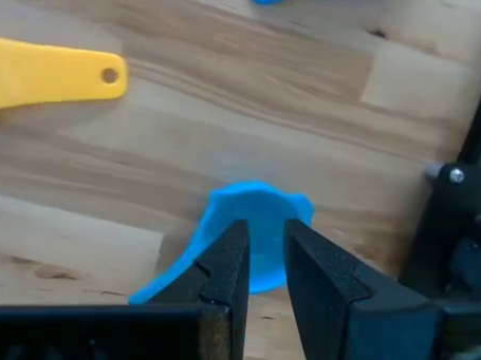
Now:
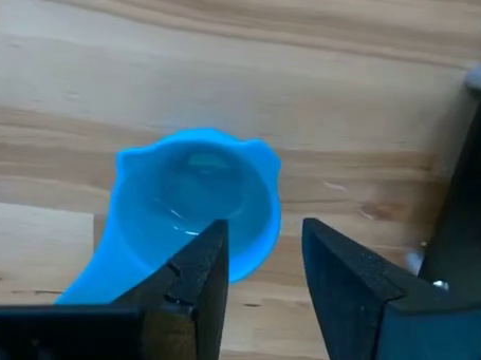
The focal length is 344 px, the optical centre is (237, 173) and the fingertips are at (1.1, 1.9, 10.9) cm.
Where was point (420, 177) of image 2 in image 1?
[394, 231]
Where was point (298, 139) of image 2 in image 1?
[318, 197]
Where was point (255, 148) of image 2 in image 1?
[300, 199]
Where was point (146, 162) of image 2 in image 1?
[227, 200]
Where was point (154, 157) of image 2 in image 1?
[231, 198]
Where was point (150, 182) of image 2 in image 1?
[226, 216]
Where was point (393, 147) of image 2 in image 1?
[378, 209]
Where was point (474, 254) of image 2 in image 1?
[428, 288]
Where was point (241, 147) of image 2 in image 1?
[291, 198]
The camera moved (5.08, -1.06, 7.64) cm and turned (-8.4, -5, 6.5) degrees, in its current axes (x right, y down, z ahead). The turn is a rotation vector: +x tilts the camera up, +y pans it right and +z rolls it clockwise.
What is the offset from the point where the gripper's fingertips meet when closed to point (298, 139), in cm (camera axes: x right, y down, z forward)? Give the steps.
In image 1: (318, 197)
Lens distortion: small
Corrected for the turn = (318, 197) rotated by (8.4, 5, -6.5) degrees = (350, 135)
Disparity in x = 350 − 298 = 52 px
Pixels from centre = 350 − 237 = 113 px
Depth = (focal length × move right − pixels from centre × move ahead) ÷ disparity = (344 × 5.08 − 113 × 7.64) ÷ 52 = (1747.52 − 863.32) ÷ 52 = 884.2 ÷ 52 = 17.0 cm
Right of the camera = (x − centre x) × depth ÷ focal length = (298 − 237) × 17.0 ÷ 344 = 3.0 cm
Down from the camera = (y − centre y) × depth ÷ focal length = (139 − 173) × 17.0 ÷ 344 = -1.7 cm
From the fingertips = (right, down, depth) − fingertips = (3.0, -1.7, 17.0) − (1.1, 1.9, 10.9) = (1.9, -3.6, 6.1) cm
Would closing now pinch that exact spot? no
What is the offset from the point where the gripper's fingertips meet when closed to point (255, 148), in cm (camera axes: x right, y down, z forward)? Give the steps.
In image 1: (300, 199)
Lens distortion: small
Corrected for the turn = (300, 199) rotated by (8.4, 5, -6.5) degrees = (331, 139)
Disparity in x = 331 − 255 = 76 px
Pixels from centre = 331 − 237 = 94 px
Depth = (focal length × move right − pixels from centre × move ahead) ÷ disparity = (344 × 5.08 − 94 × 7.64) ÷ 76 = (1747.52 − 718.16) ÷ 76 = 1029.36 ÷ 76 = 13.5 cm
Right of the camera = (x − centre x) × depth ÷ focal length = (255 − 237) × 13.5 ÷ 344 = 0.7 cm
Down from the camera = (y − centre y) × depth ÷ focal length = (148 − 173) × 13.5 ÷ 344 = -1.0 cm
From the fingertips = (right, down, depth) − fingertips = (0.7, -1.0, 13.5) − (1.1, 1.9, 10.9) = (-0.4, -2.9, 2.6) cm
Would closing now pinch that exact spot? no
